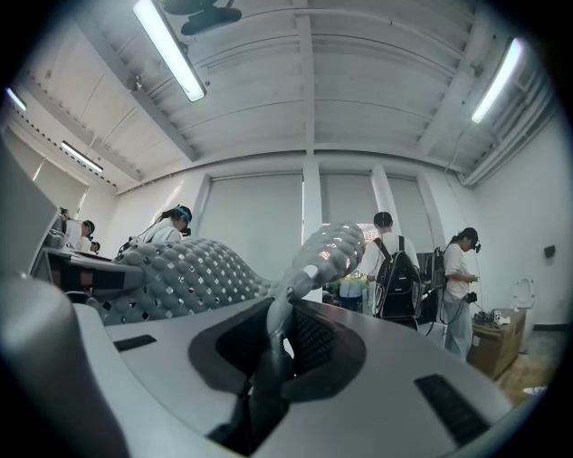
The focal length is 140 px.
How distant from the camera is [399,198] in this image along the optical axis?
1.601 meters

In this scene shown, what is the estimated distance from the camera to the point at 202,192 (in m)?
1.909

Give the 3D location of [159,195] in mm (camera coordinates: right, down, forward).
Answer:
(-2413, -654, 2007)

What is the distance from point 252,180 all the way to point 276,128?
805 millimetres

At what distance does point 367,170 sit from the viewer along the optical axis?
1747mm

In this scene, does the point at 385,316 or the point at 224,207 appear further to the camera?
the point at 224,207

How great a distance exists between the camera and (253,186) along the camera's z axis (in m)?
1.923

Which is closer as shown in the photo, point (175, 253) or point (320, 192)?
point (175, 253)

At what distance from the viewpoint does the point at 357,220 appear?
5.225ft

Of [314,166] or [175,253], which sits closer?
[175,253]

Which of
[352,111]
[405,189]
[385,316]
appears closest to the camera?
[385,316]

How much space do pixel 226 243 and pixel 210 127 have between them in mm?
1617

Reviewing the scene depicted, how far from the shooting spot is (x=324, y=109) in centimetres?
126.7

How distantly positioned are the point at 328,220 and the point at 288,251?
0.612 metres

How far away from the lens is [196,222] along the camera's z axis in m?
1.809

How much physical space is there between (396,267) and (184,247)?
45.48 inches

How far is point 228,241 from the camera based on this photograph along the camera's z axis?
67.19 inches

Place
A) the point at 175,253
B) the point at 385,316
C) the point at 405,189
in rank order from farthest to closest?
1. the point at 405,189
2. the point at 385,316
3. the point at 175,253

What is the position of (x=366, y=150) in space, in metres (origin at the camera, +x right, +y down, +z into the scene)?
(1.076, -1.055, 1.557)

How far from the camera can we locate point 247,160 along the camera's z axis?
185.0cm

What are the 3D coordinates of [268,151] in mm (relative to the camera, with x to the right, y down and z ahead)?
(-245, -1061, 1722)

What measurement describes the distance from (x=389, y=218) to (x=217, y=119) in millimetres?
2285

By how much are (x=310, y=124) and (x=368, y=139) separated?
0.890m
